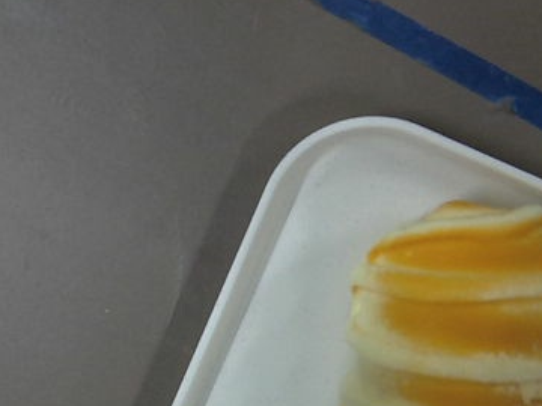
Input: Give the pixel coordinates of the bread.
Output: x=461, y=390
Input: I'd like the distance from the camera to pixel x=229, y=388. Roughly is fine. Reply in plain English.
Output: 23 cm.
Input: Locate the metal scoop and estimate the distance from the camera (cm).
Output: I can't see the metal scoop here.
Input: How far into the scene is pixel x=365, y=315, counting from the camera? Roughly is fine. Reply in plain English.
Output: About 20 cm from the camera.
